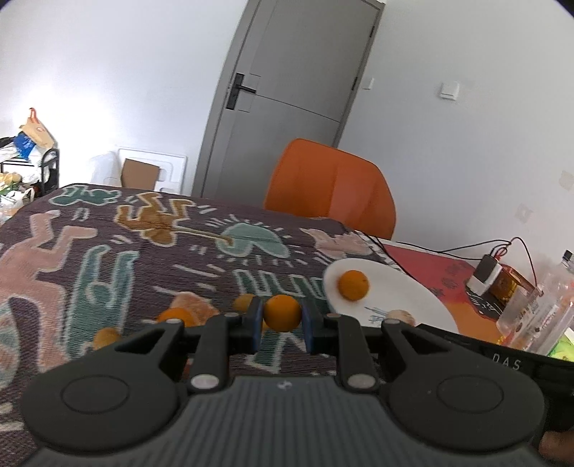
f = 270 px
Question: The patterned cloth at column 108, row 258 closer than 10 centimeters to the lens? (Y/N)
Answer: N

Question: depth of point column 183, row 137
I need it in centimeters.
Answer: 149.2 centimeters

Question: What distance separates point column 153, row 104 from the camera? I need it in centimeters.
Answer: 133.1 centimeters

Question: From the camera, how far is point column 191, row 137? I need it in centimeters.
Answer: 150.8 centimeters

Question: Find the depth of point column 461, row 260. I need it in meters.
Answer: 0.761 meters

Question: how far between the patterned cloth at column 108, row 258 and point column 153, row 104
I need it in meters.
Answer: 1.479 meters

